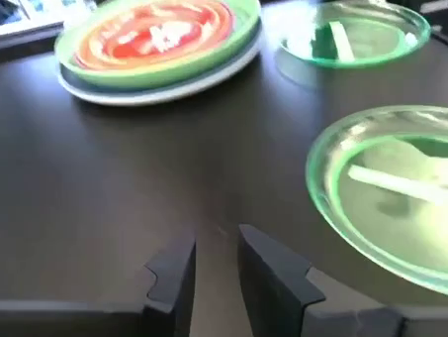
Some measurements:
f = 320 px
The range from the camera to the green small plate at pixel <347, 34> is 38cm.
I need to move sideways to line up with the green small plate at pixel <347, 34>, and the move is 19cm to the right.
To line the gripper up with the green small plate at pixel <347, 34> in its own frame, it must move 9cm up.
